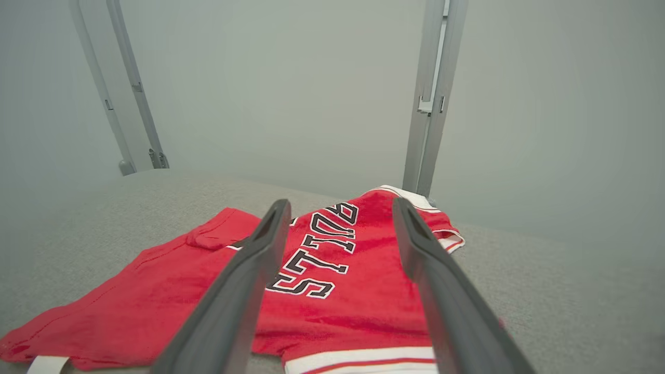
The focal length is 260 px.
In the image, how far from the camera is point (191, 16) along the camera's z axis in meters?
0.62

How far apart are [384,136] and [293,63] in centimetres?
27.2

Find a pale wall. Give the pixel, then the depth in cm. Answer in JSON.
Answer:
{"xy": [312, 78], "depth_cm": 58.7}

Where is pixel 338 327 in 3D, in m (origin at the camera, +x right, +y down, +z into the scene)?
(0.007, 0.120, 0.215)

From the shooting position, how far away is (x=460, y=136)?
548 mm

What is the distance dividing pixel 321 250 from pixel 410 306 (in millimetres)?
107

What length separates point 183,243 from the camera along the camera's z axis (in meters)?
0.31

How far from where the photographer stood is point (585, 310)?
0.764 ft

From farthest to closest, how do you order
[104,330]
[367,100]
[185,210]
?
[367,100] → [185,210] → [104,330]

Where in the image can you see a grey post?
(428, 99)

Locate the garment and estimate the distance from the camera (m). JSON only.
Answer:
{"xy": [364, 306], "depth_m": 0.234}

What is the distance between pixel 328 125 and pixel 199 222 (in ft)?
1.26

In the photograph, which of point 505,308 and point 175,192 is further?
point 175,192

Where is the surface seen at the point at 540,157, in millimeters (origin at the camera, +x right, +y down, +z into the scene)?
(417, -58, 497)

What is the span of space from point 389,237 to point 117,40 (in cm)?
95.4

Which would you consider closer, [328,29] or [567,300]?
[567,300]

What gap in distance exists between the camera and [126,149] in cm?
87.0

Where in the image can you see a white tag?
(46, 365)

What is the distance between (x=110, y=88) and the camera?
2.585 feet

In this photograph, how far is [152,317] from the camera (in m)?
0.21

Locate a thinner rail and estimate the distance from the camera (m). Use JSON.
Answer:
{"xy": [104, 92], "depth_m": 0.781}

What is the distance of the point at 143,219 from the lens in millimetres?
373

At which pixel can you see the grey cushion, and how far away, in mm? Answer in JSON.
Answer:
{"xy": [545, 291], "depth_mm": 253}
